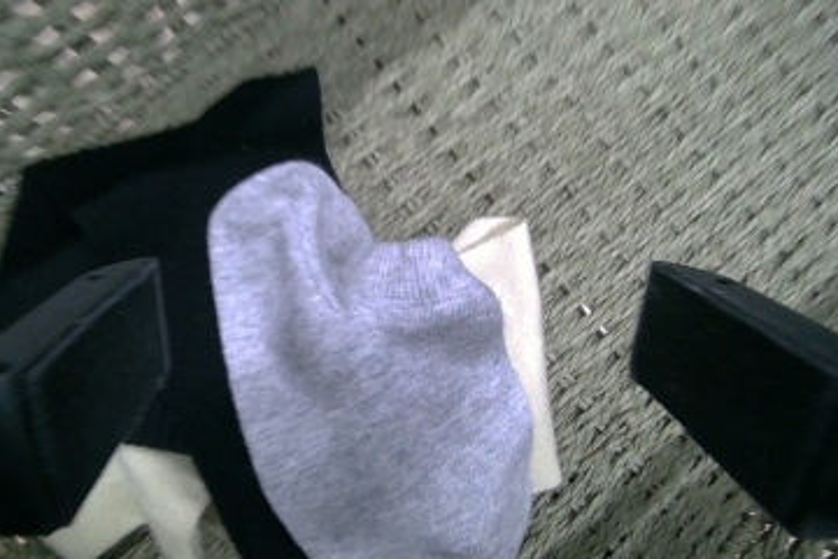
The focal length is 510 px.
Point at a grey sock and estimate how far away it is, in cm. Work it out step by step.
Pixel: (382, 401)
Edges: (234, 391), (502, 340)
Apparent span = sqrt((502 - 234)^2 + (391 - 340)^2) = 273 px
Actual span ≈ 7.0 cm
Distance = focal length * actual span / apparent span = 510 * 7.0 / 273 = 13.1 cm
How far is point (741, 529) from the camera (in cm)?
17.4
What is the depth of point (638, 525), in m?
0.173
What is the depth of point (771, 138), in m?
0.190
